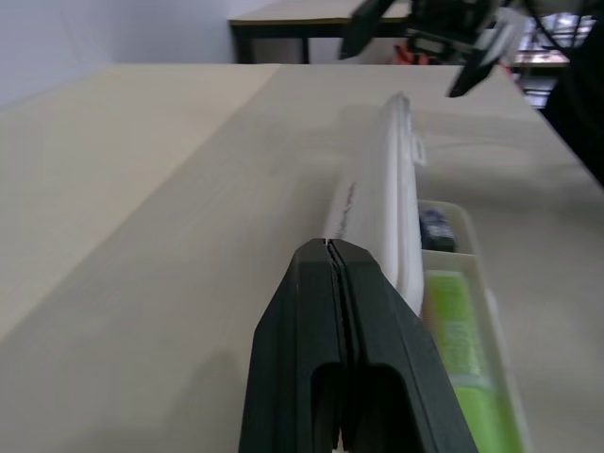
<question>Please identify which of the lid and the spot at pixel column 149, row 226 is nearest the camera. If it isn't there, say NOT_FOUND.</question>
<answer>lid</answer>
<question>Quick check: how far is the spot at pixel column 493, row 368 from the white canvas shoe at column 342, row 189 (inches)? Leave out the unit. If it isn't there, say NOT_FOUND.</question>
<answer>NOT_FOUND</answer>
